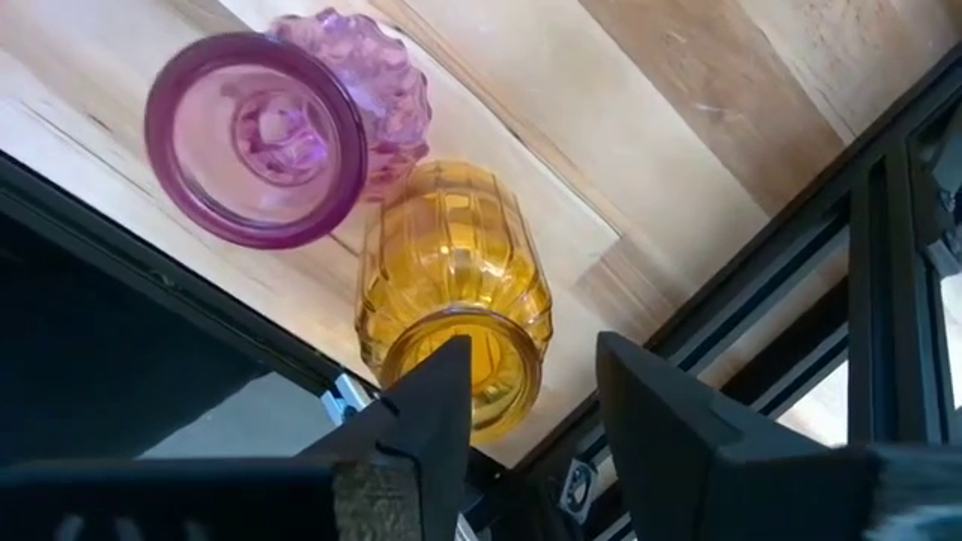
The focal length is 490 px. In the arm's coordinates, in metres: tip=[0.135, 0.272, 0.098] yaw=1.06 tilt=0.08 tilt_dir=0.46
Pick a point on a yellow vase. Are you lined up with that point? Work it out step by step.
Yellow vase: pixel (453, 283)
Going straight down, the gripper lands at: (535, 341)
Offset right in the picture ≈ -0.018 m
Offset up in the picture ≈ 0.012 m
Picture right, in the arm's axes = (cos(yaw), sin(yaw)) = (cos(1.06), sin(1.06)) = (0.489, 0.872)
Picture up, in the arm's axes = (-sin(yaw), cos(yaw)) = (-0.872, 0.489)
Move = offset right × picture right + offset up × picture up = -0.018 × (0.489, 0.872) + 0.012 × (-0.872, 0.489) = (-0.019, -0.010) m
Target = tip + move = (0.135, 0.272) + (-0.019, -0.010) = (0.116, 0.262) m
Length of the move = √((-0.019)² + (-0.010)²) = 0.021 m
Lined up (within 0.02 m)? 0.021 ≥ 0.02, so no
